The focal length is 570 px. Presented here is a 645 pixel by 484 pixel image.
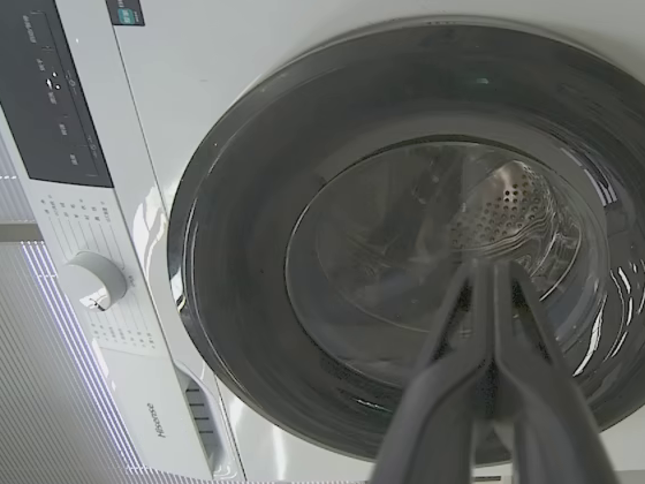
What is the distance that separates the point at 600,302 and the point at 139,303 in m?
0.416

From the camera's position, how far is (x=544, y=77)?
0.355 m

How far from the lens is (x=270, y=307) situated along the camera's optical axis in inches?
21.24

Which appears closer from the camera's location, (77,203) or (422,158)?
(422,158)

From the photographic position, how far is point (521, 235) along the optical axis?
0.516m

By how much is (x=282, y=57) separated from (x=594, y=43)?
0.224m

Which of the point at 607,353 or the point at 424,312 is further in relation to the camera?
the point at 424,312

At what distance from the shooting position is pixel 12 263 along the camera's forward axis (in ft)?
5.688

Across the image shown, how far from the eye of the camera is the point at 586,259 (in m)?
0.484

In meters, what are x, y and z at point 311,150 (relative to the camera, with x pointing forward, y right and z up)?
(0.426, -0.008, 0.066)

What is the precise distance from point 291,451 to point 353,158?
14.11 inches

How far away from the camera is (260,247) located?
0.495 m

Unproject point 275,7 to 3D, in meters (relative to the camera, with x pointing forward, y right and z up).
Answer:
(0.399, -0.033, 0.160)

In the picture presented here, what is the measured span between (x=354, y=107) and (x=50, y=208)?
0.951ft

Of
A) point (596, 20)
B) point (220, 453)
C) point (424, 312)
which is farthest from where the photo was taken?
point (220, 453)

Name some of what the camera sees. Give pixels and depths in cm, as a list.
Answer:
- door (224, 208): 46.1 cm
- knob (95, 279): 55.9 cm

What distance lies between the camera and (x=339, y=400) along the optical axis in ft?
1.930

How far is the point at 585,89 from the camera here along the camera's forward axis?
35.2cm
